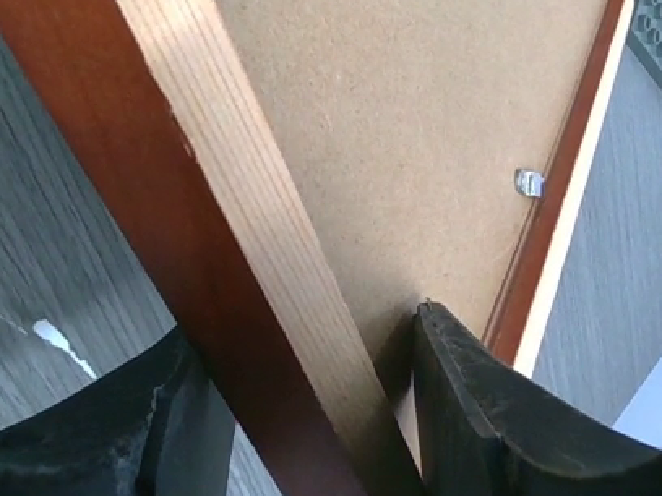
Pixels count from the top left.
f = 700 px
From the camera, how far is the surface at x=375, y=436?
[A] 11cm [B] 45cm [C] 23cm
A
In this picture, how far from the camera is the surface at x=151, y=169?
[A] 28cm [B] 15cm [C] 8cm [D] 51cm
C
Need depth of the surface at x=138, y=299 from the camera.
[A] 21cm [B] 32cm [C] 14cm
A
